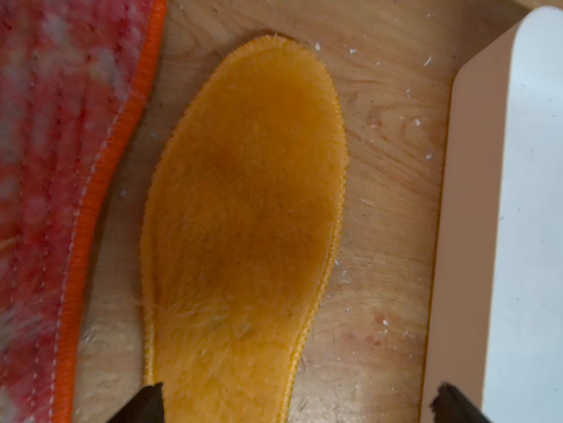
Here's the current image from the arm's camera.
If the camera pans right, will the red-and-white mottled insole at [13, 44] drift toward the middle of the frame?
no
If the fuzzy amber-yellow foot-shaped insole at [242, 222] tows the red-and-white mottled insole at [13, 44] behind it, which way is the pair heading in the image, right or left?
right
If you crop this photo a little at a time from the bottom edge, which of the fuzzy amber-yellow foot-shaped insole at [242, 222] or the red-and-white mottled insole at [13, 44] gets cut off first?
the fuzzy amber-yellow foot-shaped insole
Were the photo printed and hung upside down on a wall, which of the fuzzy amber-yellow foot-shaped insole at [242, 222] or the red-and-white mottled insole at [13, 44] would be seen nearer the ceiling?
the fuzzy amber-yellow foot-shaped insole
